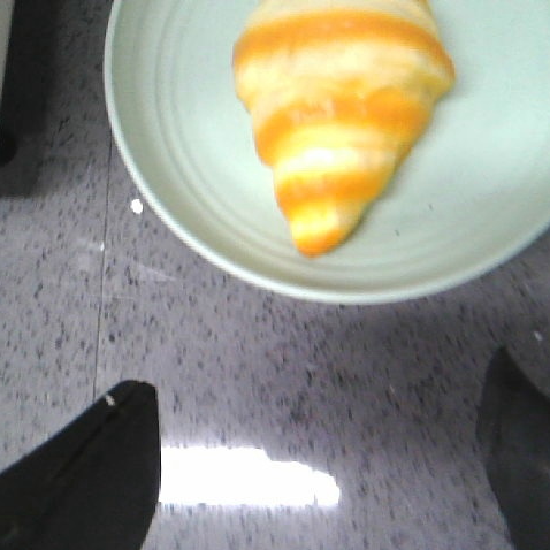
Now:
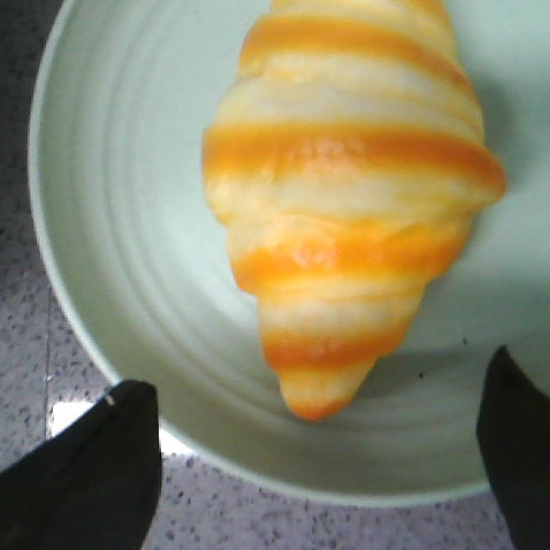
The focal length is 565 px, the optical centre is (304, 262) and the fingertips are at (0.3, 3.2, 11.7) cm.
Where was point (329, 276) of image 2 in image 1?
[328, 124]
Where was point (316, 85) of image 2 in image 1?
out of view
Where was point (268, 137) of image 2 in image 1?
[284, 25]
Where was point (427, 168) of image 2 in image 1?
[396, 41]
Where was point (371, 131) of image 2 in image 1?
[356, 14]
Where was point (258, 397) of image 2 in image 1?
[272, 249]
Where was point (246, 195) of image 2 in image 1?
[268, 70]
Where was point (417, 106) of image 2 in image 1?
[389, 2]
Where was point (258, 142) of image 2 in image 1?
[277, 30]
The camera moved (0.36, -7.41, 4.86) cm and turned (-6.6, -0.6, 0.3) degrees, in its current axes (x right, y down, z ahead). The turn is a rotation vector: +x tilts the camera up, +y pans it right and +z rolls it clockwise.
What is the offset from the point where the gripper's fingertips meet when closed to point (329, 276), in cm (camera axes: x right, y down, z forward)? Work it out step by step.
In image 1: (328, 124)
Lens distortion: small
Without the rotation = (328, 124) rotated by (6.6, 0.6, -0.3) degrees = (334, 52)
Shift in y = 52 − 276 = -224 px
Pixels from centre = 52 − 262 = -210 px
Depth = (focal length × move down − pixels from centre × move ahead) / shift = (565 × (-7.41) − (-210) × 4.86) / (-224) = (-4186.65 − (-1020.6)) / (-224) = -3166.05 / (-224) = 14.1 cm
Right of the camera = (x − centre x) × depth / focal length = (329 − 304) × 14.1 / 565 = 0.6 cm
Down from the camera = (y − centre y) × depth / focal length = (276 − 262) × 14.1 / 565 = 0.3 cm
From the fingertips = (right, down, depth) − fingertips = (0.6, 0.3, 14.1) − (0.3, 3.2, 11.7) = (0.3, -2.9, 2.4) cm
Between the fingers? no
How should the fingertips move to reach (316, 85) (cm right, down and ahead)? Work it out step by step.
In image 1: out of view, so can't triangulate
Estimated depth ≈ 14.0 cm
Right of the camera = (x − centre x) × depth / focal length = (316 − 304) × 14.0 / 565 = 0.3 cm
Down from the camera = (y − centre y) × depth / focal length = (85 − 262) × 14.0 / 565 = -4.4 cm
From the fingertips = (right, down, depth) − fingertips = (0.3, -4.4, 14.0) − (0.3, 3.2, 11.7) = (0.0, -7.6, 2.3) cm
Between the fingers? no
